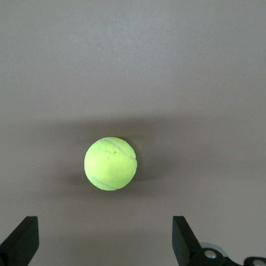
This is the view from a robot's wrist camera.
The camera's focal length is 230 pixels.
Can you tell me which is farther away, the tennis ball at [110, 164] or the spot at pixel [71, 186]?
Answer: The spot at pixel [71, 186]
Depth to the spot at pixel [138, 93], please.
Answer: 29.8 cm
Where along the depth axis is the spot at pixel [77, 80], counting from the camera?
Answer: 28.9 cm
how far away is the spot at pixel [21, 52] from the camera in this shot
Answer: 27.8 cm
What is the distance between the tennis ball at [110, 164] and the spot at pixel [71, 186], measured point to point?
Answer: 9.7 cm
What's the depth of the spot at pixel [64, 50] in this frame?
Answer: 28.0 cm
